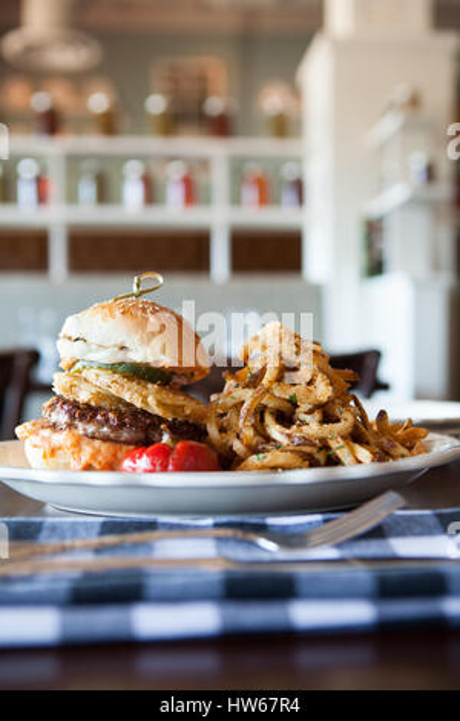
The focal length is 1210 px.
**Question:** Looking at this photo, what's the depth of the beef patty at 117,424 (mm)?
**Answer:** 768 millimetres

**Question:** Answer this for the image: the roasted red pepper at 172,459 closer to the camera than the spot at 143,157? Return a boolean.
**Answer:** true

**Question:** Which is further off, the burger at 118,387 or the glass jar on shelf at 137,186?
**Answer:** the glass jar on shelf

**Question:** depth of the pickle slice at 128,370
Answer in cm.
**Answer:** 80.3 centimetres

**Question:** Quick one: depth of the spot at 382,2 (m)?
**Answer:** 3.370 metres

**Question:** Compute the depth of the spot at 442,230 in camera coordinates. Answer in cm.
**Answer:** 347.0 centimetres

